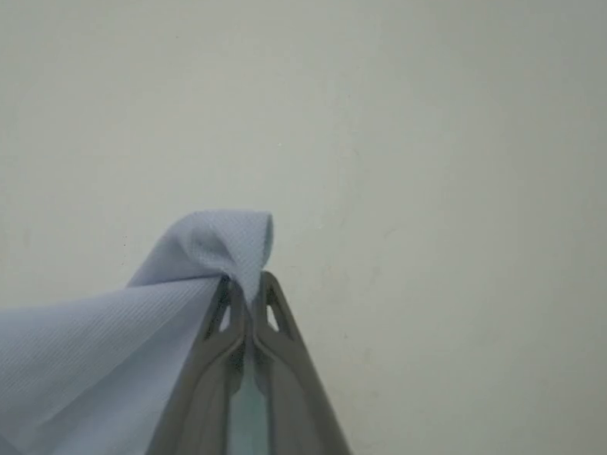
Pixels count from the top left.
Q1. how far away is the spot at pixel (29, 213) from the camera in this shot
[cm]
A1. About 22.7 centimeters.

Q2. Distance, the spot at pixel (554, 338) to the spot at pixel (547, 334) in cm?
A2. ~0.7 centimeters

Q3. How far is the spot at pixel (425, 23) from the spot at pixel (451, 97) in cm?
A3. I get 5.5 centimeters.

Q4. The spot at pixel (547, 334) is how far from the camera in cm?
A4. 30.3 centimeters, roughly.

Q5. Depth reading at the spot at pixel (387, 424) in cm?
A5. 30.0 centimeters or so.

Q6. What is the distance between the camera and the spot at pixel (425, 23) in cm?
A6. Around 28.0 centimeters.

